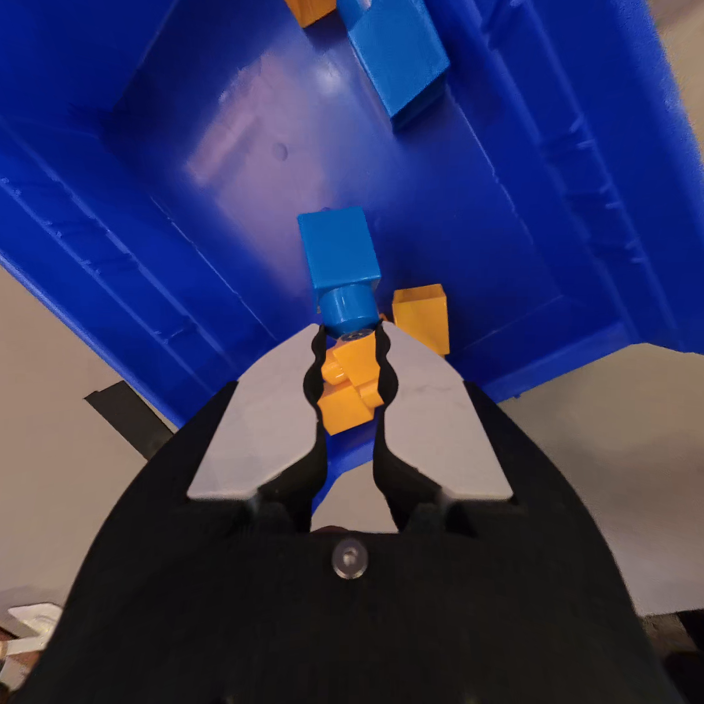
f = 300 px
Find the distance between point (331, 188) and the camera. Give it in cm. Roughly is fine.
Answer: Roughly 19 centimetres.
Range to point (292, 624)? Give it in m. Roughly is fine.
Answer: Roughly 0.04 metres.
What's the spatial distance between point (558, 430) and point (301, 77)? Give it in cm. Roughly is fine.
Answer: Roughly 29 centimetres.
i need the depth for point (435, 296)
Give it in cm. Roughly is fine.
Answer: Roughly 17 centimetres.
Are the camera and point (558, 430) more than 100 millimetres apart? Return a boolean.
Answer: True
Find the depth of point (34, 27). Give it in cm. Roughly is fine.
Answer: Roughly 13 centimetres.
